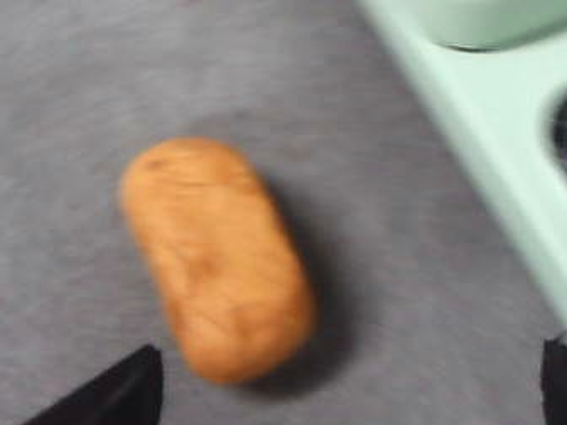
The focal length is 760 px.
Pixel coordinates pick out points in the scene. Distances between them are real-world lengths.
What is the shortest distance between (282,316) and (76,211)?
0.365 ft

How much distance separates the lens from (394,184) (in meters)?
0.310

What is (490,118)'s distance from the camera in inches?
10.06

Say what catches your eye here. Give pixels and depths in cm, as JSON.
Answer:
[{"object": "grey desk", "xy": [51, 5], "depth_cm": 36.1}]

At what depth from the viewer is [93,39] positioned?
0.351m

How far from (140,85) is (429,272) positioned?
0.493 ft

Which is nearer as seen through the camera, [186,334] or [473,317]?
[186,334]

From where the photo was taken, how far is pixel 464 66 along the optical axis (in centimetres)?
26.5

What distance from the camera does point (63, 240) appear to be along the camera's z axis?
1.008 ft

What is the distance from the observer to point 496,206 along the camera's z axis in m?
0.261

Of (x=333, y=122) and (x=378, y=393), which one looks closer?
(x=378, y=393)

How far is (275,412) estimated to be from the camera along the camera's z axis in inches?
10.73

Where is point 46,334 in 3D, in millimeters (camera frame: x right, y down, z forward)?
(-86, 45, 290)

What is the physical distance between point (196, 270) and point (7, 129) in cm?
13.2

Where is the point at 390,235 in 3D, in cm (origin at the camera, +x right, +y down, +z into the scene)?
(4.3, 0.9, 30.0)

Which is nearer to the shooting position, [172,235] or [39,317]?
[172,235]

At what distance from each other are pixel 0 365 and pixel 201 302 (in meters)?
0.089

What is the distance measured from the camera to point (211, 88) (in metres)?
0.336
